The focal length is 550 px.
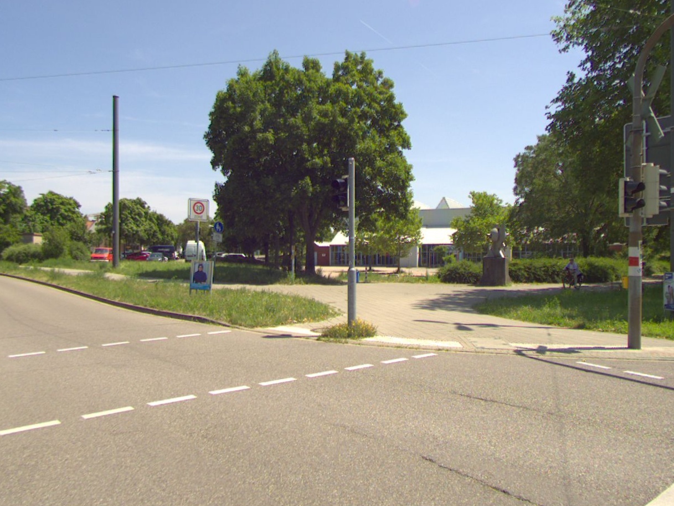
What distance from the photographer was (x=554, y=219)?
4446cm

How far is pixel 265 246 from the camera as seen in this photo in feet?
192

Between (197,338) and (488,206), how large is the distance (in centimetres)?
6716

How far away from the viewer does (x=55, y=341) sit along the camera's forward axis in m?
9.29

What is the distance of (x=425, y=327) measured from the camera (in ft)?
37.4

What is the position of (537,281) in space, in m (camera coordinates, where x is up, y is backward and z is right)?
(-1.49, -30.66, 10.70)

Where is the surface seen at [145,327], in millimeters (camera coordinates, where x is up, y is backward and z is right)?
(-1464, -10901, -3899)

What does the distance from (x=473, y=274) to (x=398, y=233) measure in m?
38.4

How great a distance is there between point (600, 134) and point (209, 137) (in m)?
20.3

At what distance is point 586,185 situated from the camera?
24050 mm

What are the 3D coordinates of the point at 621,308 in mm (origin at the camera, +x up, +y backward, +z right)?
(-1496, -16177, 7917)

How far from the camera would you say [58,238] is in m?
50.7

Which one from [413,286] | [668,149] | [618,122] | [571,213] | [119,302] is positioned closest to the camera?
[668,149]

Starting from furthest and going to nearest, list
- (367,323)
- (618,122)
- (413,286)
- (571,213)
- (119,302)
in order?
1. (571,213)
2. (413,286)
3. (618,122)
4. (119,302)
5. (367,323)

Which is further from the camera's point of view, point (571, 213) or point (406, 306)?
point (571, 213)

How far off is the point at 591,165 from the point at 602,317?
12018 mm

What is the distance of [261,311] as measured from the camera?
1275 centimetres

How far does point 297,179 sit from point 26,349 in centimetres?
2081

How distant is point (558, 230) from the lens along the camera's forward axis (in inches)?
1740

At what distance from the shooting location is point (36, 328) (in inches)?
428

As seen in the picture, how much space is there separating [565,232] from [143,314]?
3771 centimetres

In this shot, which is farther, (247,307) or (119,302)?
(119,302)
